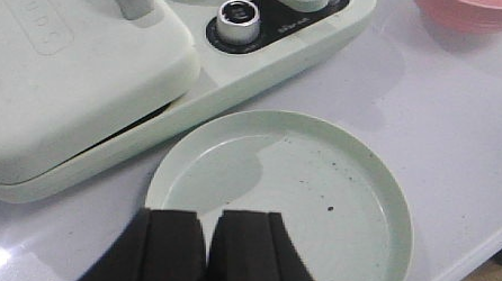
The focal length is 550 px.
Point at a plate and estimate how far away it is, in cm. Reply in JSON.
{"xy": [288, 162], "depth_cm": 43.0}
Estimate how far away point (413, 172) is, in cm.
43.0
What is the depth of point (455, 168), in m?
0.432
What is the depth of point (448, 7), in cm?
48.5
